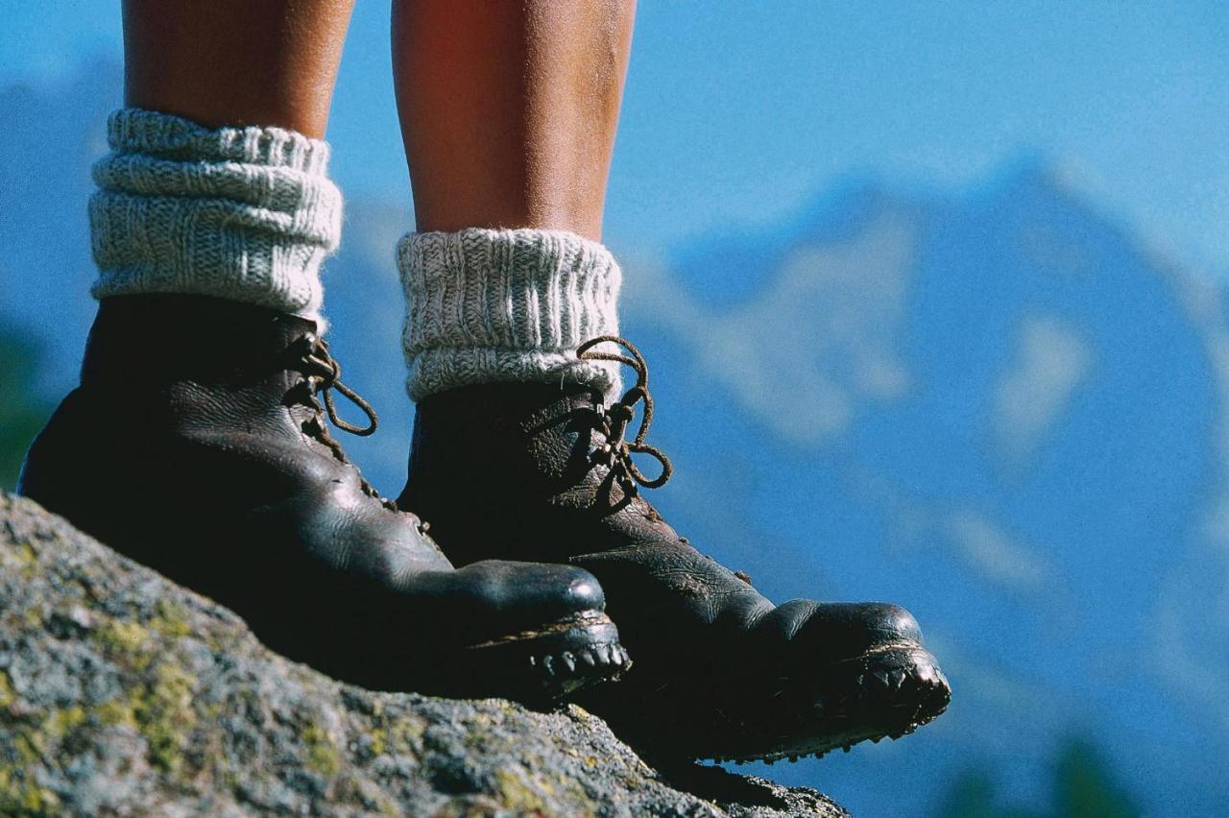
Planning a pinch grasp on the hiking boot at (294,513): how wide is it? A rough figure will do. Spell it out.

One hundred six millimetres

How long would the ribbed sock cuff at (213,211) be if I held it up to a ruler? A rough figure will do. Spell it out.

One hundred eleven millimetres

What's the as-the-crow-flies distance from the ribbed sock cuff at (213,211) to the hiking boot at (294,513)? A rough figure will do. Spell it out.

One hundred thirty-nine millimetres

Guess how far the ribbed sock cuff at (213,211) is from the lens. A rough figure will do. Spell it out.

Nine hundred thirty-one millimetres

